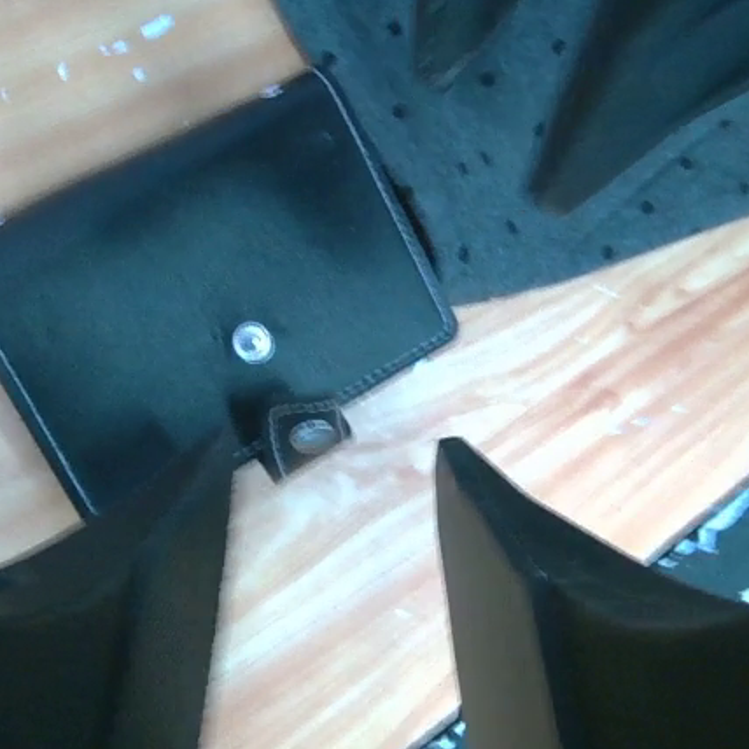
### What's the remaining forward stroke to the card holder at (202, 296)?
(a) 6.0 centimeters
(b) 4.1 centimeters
b

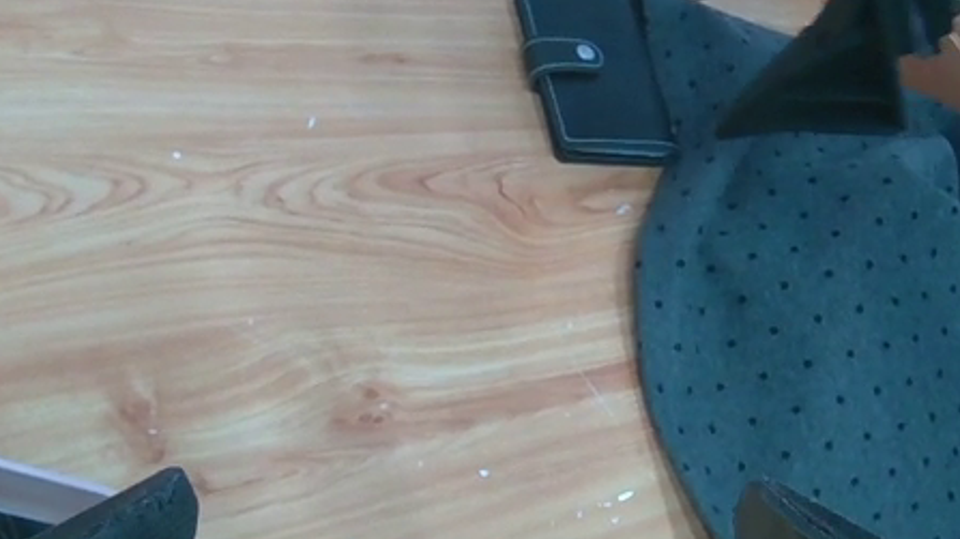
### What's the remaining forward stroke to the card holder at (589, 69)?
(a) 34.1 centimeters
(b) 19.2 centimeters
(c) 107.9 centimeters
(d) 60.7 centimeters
a

